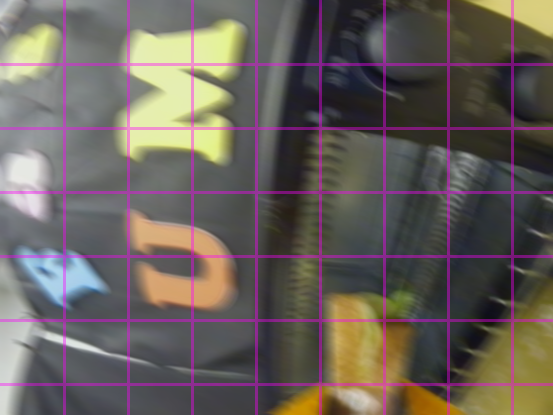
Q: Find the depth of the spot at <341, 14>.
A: Somewhere near 99mm.
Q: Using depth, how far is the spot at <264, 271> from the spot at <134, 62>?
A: Roughly 723mm.
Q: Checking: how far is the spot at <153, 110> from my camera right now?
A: Looks like 660mm.
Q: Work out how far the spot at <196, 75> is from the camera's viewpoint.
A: About 624mm.
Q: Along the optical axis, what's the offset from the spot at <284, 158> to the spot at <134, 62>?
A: I'd say 496mm.
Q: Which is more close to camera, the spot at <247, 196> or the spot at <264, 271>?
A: The spot at <264, 271>, it seems.
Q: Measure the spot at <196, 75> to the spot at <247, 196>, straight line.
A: Close to 328mm.
